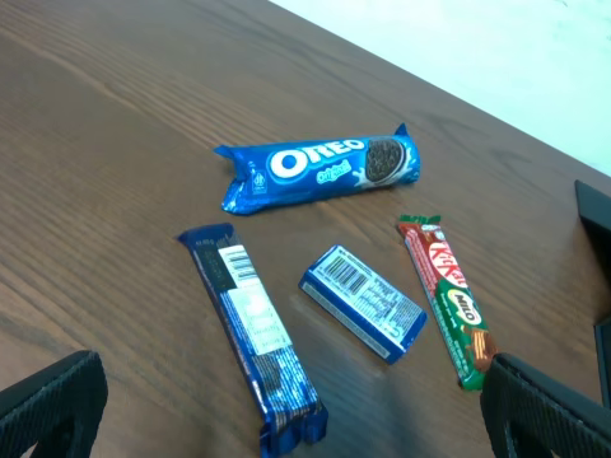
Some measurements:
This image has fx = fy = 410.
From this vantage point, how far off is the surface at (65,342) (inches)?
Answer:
8.1 inches
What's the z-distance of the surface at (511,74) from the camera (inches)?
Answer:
21.9 inches
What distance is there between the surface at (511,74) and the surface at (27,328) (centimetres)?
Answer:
60.1 centimetres
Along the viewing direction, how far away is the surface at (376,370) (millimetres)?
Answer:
254 millimetres
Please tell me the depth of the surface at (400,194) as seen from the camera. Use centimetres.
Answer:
38.1 centimetres
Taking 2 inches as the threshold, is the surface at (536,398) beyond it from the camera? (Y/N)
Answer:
Y
